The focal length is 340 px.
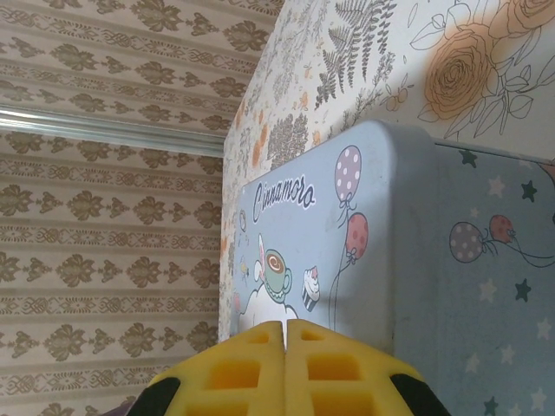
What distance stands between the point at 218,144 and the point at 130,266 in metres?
0.359

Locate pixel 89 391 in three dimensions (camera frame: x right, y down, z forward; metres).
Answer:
(-0.374, 0.361, 0.658)

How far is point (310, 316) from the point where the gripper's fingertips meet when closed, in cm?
2.6

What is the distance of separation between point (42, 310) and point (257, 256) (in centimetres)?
69.7

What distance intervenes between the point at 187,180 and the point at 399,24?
701 millimetres

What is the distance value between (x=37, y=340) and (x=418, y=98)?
2.585 feet

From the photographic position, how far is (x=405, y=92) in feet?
0.640

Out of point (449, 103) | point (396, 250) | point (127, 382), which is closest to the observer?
point (396, 250)

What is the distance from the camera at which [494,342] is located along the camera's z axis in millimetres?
92

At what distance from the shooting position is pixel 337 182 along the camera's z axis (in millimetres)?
105

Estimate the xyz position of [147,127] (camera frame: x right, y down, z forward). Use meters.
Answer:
(-0.315, -0.190, 0.803)

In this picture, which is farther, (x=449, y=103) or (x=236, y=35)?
(x=236, y=35)

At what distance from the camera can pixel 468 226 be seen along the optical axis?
0.091 metres

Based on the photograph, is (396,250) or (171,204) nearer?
(396,250)

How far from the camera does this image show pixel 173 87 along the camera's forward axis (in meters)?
0.670

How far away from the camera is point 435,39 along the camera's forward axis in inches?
6.90

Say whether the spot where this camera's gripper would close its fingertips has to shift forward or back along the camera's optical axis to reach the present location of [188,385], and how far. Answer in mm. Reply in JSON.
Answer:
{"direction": "back", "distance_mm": 32}

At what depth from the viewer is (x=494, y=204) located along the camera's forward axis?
9.5 centimetres

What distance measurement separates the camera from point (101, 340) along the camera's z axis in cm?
68.7

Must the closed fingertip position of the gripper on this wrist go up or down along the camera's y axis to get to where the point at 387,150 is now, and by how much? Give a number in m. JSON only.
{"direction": "up", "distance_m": 0.050}

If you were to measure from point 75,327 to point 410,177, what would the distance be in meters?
0.784

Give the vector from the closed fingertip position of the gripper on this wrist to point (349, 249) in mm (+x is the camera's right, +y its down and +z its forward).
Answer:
(19, -24, 4)

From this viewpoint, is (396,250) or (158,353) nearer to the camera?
(396,250)

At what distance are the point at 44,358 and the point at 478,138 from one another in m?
0.807

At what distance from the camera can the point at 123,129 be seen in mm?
790

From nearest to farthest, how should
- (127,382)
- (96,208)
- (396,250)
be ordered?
(396,250), (127,382), (96,208)

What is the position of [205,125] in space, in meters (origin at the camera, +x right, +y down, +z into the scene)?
(-0.177, -0.197, 0.810)
